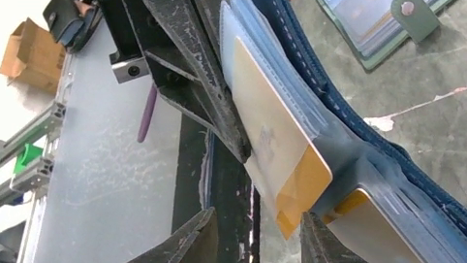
Query: Left or right: which way must the jaws travel to line up with the gold card at [287, 167]?
Result: I'm going with right.
Query: How far must the jaws travel forward to reach the level of the gold card at [287, 167]?
Result: The gold card at [287, 167]: 0.9 cm.
